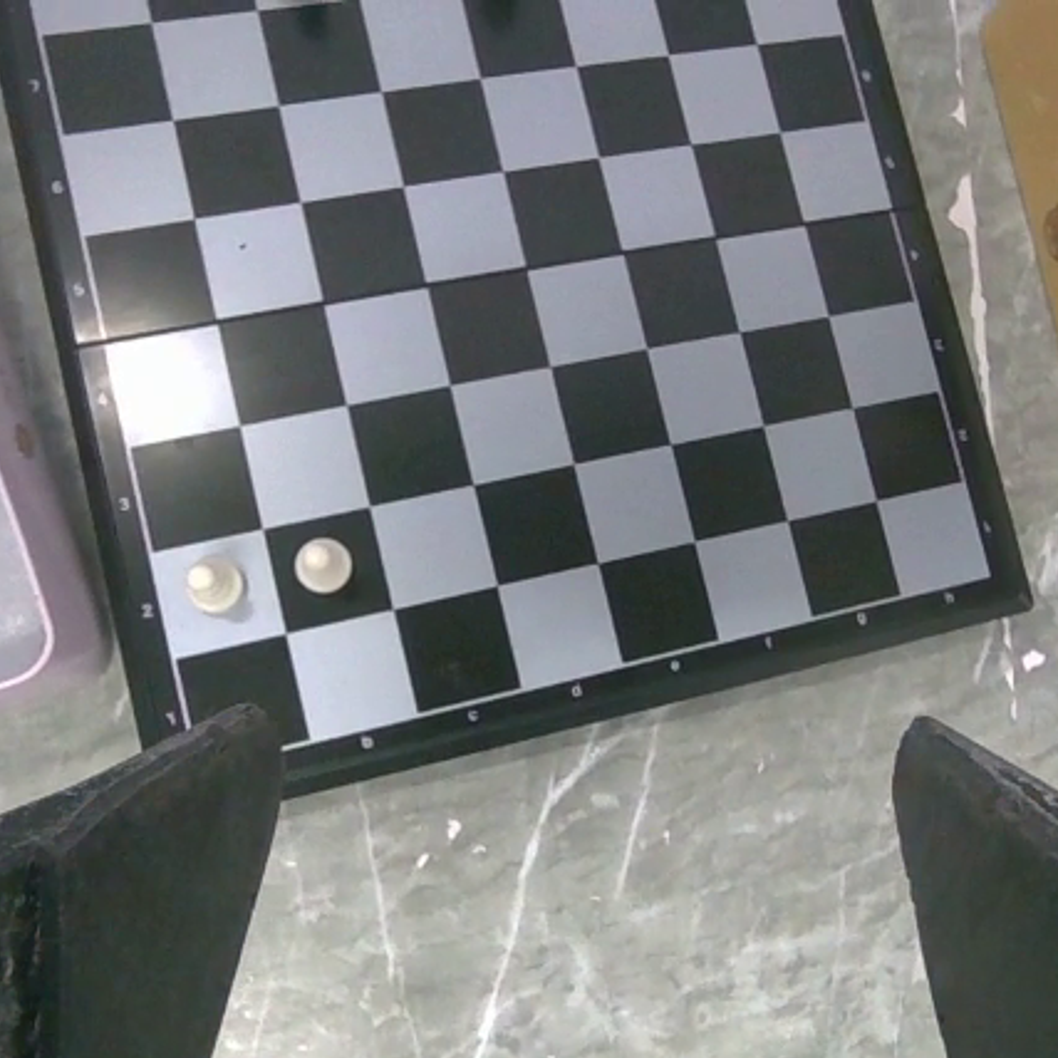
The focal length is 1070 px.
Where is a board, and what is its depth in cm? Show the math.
Position in the image: (501, 296)
Edge pixels: (77, 411), (927, 227)
Apparent size = sqrt((927 - 77)**2 + (411 - 227)**2) = 870 px
True size ~ 27.7 cm
Distance from the camera = focal length * true size / apparent size = 1070 * 27.7 / 870 = 34.1 cm
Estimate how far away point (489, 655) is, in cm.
32.3
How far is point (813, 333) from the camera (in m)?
0.352
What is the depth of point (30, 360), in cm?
32.3
